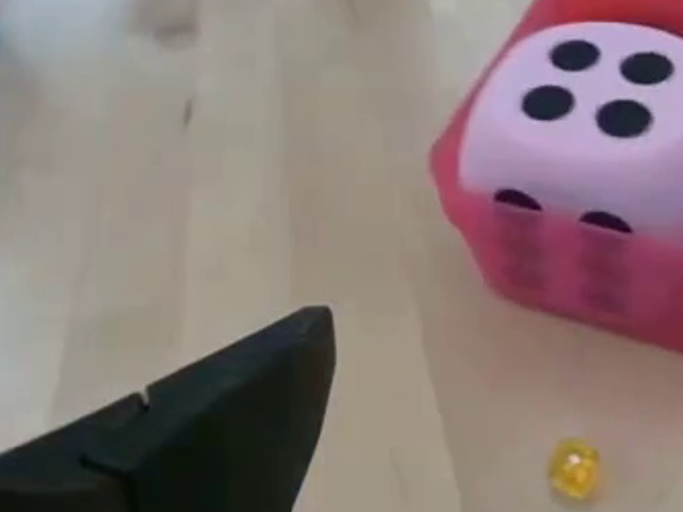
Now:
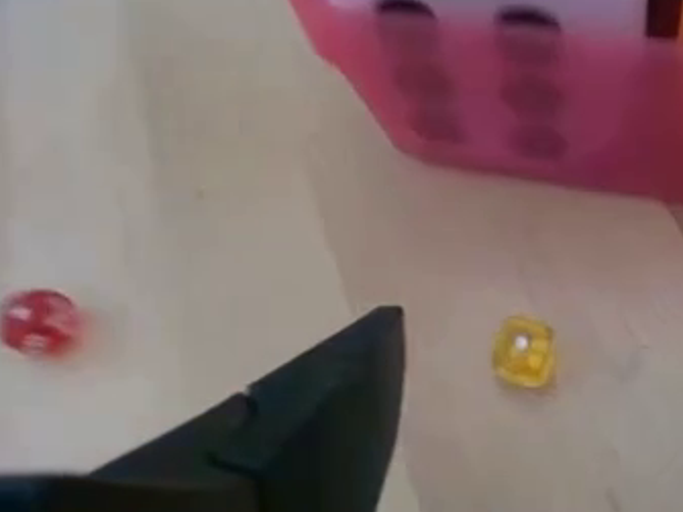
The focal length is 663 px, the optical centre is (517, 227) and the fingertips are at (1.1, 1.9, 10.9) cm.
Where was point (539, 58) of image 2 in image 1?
[613, 248]
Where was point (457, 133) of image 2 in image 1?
[542, 285]
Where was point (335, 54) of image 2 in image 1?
[459, 220]
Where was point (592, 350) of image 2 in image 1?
[630, 474]
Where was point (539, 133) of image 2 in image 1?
[605, 294]
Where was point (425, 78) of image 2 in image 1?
[524, 247]
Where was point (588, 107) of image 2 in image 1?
[646, 287]
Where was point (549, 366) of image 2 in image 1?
[592, 482]
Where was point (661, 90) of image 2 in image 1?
out of view
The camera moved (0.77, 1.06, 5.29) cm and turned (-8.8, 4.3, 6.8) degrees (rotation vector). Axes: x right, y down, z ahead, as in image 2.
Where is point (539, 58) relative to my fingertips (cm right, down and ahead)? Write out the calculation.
Same point in image 1: (613, 248)
Lens distortion: small
Corrected for the turn = (613, 248) rotated by (8.8, -4.3, -6.8) degrees = (559, 138)
Shift in y = 138 − 58 = 80 px
Pixels from centre = 138 − 227 = -89 px
Depth = (focal length × move down − pixels from centre × move ahead) / shift = (663 × 1.06 − (-89) × 5.29) / 80 = (702.78 − (-470.81)) / 80 = 1173.59 / 80 = 14.7 cm
Right of the camera = (x − centre x) × depth / focal length = (539 − 517) × 14.7 / 663 = 0.5 cm
Down from the camera = (y − centre y) × depth / focal length = (58 − 227) × 14.7 / 663 = -3.7 cm
Offset = (right, down, depth) − fingertips = (0.5, -3.7, 14.7) − (1.1, 1.9, 10.9) = (-0.6, -5.6, 3.8) cm
Is that point where the fingertips would close? no
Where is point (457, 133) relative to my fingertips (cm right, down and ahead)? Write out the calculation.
Same point in image 1: (542, 285)
Lens distortion: small
Corrected for the turn = (542, 285) rotated by (8.8, -4.3, -6.8) degrees = (493, 183)
Shift in y = 183 − 133 = 50 px
Pixels from centre = 183 − 227 = -44 px
Depth = (focal length × move down − pixels from centre × move ahead) / shift = (663 × 1.06 − (-44) × 5.29) / 50 = (702.78 − (-232.76)) / 50 = 935.54 / 50 = 18.7 cm
Right of the camera = (x − centre x) × depth / focal length = (457 − 517) × 18.7 / 663 = -1.7 cm
Down from the camera = (y − centre y) × depth / focal length = (133 − 227) × 18.7 / 663 = -2.7 cm
Offset = (right, down, depth) − fingertips = (-1.7, -2.7, 18.7) − (1.1, 1.9, 10.9) = (-2.8, -4.6, 7.8) cm
Is that point where the fingertips would close? no
